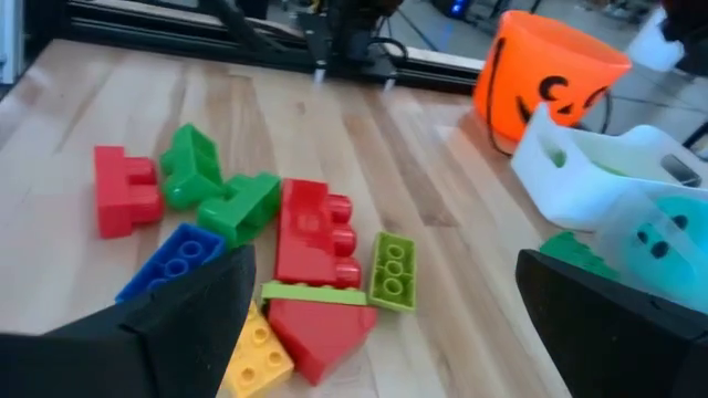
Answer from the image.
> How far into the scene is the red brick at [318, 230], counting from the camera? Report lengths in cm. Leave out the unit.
25.8
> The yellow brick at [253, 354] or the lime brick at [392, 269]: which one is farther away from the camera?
lime brick
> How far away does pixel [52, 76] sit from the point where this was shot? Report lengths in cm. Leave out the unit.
35.6
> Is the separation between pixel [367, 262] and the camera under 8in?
No
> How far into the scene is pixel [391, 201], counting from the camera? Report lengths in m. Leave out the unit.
0.350
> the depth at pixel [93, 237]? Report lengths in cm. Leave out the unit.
24.2
